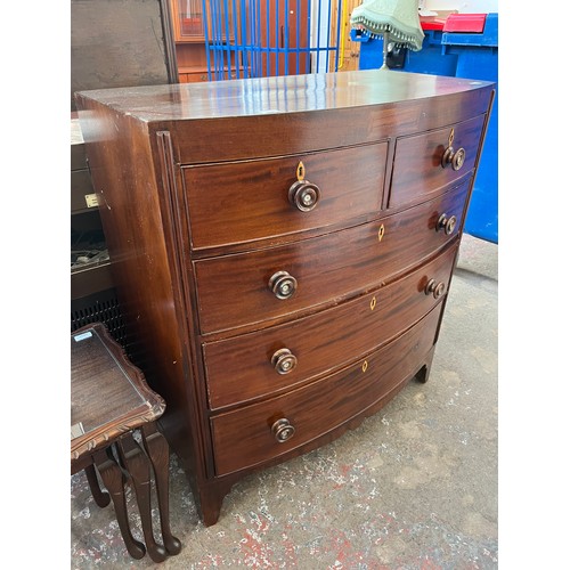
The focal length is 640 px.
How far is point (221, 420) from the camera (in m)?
1.696
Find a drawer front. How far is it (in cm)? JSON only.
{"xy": [322, 265], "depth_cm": 161.3}
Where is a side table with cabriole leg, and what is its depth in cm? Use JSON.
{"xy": [119, 437], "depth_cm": 156.2}
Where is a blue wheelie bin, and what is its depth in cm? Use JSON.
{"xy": [487, 71], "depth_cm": 274.0}
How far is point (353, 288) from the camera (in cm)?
173.5
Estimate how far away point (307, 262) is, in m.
1.582
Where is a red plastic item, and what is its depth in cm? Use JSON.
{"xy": [465, 23], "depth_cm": 271.5}
